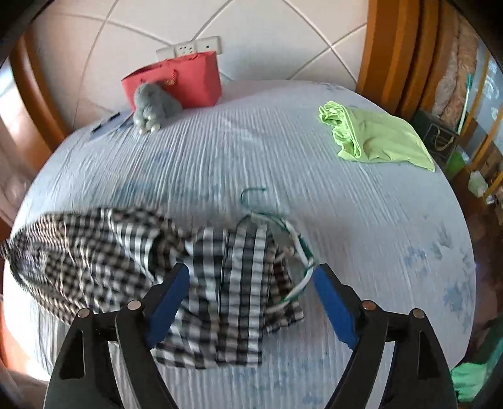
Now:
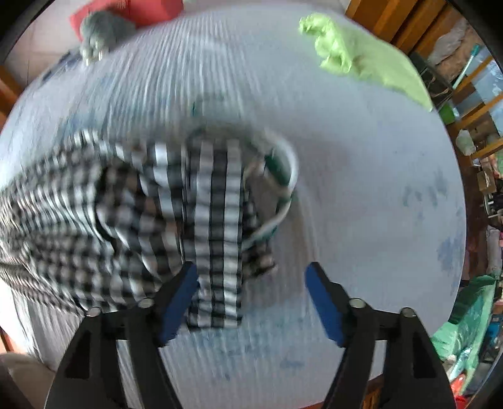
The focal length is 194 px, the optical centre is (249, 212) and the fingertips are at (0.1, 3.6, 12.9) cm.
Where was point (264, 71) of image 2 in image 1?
[293, 164]
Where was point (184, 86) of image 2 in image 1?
[232, 178]
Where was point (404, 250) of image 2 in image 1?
[410, 304]
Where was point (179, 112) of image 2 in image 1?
[230, 202]
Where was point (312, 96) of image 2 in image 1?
[331, 185]
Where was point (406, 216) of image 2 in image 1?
[410, 274]
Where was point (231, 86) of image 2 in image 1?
[269, 179]
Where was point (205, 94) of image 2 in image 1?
[249, 187]
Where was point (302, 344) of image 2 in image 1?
[322, 382]
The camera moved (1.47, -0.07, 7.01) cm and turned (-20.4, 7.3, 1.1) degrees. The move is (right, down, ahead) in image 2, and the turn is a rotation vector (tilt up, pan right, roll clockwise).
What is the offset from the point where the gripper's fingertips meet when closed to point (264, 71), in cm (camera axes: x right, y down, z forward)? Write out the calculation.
In image 1: (293, 164)
Lens distortion: too large to triangulate
Depth: about 20.9 cm
Right of the camera: about 2.0 cm
Down from the camera: about -18.8 cm
Offset = (right, down, depth) - fingertips = (2.0, -18.8, 20.9) - (0.1, 3.6, 12.9) = (1.9, -22.4, 8.0) cm
Between the fingers? no
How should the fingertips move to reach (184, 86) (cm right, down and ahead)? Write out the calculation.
In image 1: (232, 178)
Lens distortion: too large to triangulate
Depth: about 19.9 cm
Right of the camera: about -8.4 cm
Down from the camera: about -16.1 cm
Offset = (right, down, depth) - fingertips = (-8.4, -16.1, 19.9) - (0.1, 3.6, 12.9) = (-8.5, -19.7, 7.0) cm
Between the fingers? no
